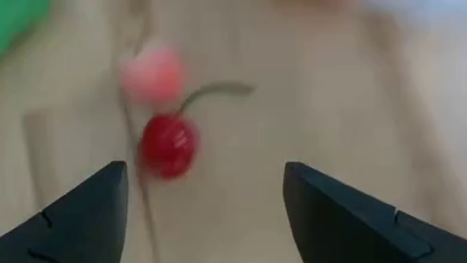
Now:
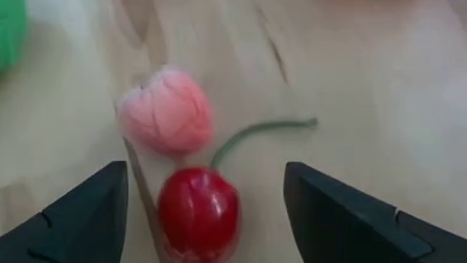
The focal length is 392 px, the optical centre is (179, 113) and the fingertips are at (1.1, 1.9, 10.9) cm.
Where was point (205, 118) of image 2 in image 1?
[177, 80]
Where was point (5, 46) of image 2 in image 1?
[36, 11]
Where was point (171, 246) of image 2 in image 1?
[145, 164]
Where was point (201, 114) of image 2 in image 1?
[174, 78]
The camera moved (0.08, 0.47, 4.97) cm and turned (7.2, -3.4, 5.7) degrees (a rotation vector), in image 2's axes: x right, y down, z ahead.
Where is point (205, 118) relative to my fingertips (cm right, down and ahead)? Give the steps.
Match in image 1: (177, 80)
Lens distortion: small
With the camera's turn undone = (177, 80) rotated by (-7.2, 3.4, -5.7) degrees = (199, 128)
Shift in y = 128 - 118 = 10 px
Pixels from centre = 128 - 113 = 15 px
Depth = (focal length * move down - pixels from centre * move ahead) / shift = (392 * 0.47 - 15 * 4.97) / 10 = (184.24 - 74.55) / 10 = 109.69 / 10 = 11.0 cm
Right of the camera = (x - centre x) * depth / focal length = (205 - 179) * 11.0 / 392 = 0.7 cm
Down from the camera = (y - centre y) * depth / focal length = (118 - 113) * 11.0 / 392 = 0.1 cm
Offset = (right, down, depth) - fingertips = (0.7, 0.1, 11.0) - (1.1, 1.9, 10.9) = (-0.4, -1.8, 0.1) cm
Between the fingers? maybe
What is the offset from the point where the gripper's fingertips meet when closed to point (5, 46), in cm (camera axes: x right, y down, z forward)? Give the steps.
Match in image 1: (36, 11)
Lens distortion: small
With the camera's turn undone = (36, 11) rotated by (-7.2, 3.4, -5.7) degrees = (58, 76)
Shift in x = 58 - 5 = 53 px
Pixels from centre = 58 - 179 = -121 px
Depth = (focal length * move right - pixels from centre * move ahead) / shift = (392 * 0.08 - (-121) * 4.97) / 53 = (31.36 - (-601.37)) / 53 = 632.73 / 53 = 11.9 cm
Right of the camera = (x - centre x) * depth / focal length = (5 - 179) * 11.9 / 392 = -5.3 cm
Down from the camera = (y - centre y) * depth / focal length = (46 - 113) * 11.9 / 392 = -2.0 cm
Offset = (right, down, depth) - fingertips = (-5.3, -2.0, 11.9) - (1.1, 1.9, 10.9) = (-6.4, -3.9, 1.0) cm
Between the fingers? no
